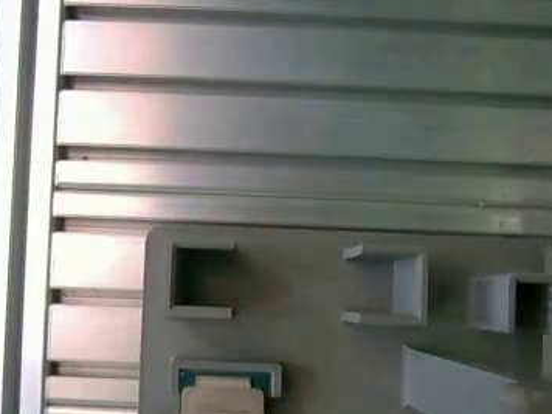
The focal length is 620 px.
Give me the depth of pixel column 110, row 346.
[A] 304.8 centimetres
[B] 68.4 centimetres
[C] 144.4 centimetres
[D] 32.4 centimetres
D

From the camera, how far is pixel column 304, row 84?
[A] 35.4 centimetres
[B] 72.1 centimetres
A

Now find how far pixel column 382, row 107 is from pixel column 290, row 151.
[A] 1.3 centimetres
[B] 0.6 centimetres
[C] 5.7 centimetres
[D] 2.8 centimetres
C

